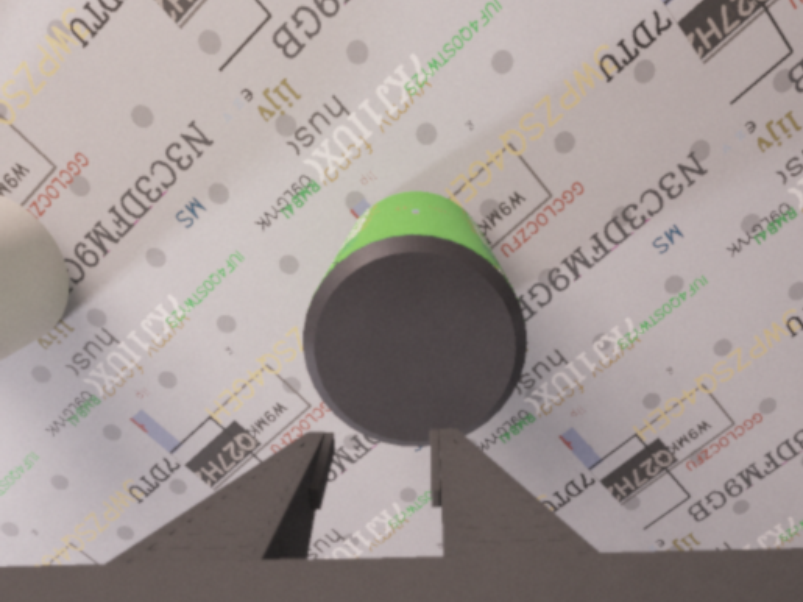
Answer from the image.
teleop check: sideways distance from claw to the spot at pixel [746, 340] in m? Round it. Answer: Right 0.17 meters
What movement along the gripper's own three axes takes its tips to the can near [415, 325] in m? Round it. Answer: Right 0.01 meters; up 0.00 meters; forward 0.06 meters
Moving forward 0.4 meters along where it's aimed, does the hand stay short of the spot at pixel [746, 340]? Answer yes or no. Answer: No
